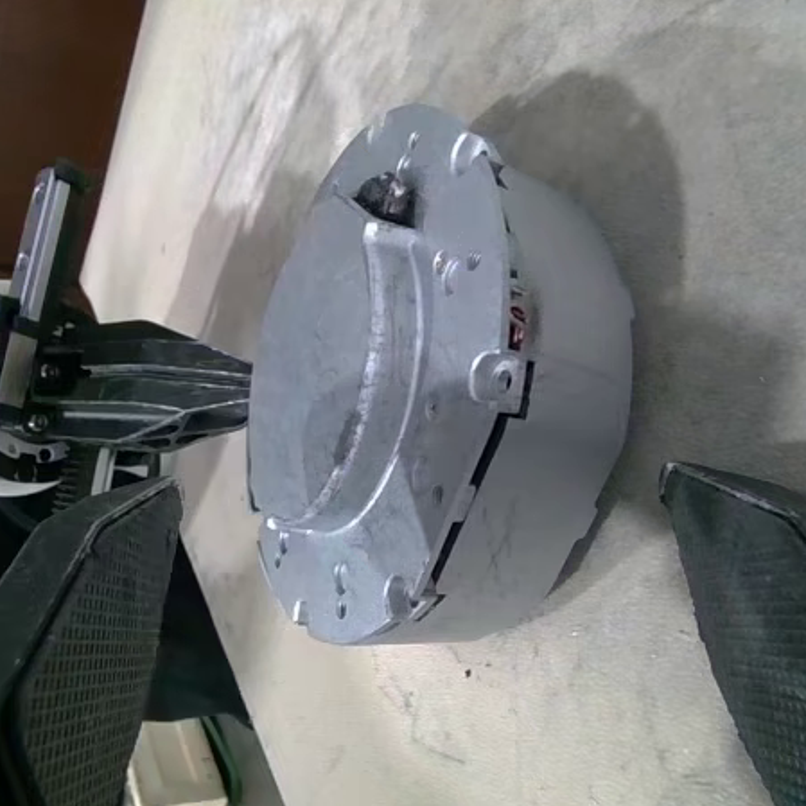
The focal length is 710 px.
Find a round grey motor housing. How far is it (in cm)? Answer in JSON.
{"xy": [440, 383], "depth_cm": 9.7}
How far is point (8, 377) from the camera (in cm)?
17.3
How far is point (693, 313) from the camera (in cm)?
10.7
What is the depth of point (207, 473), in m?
0.276
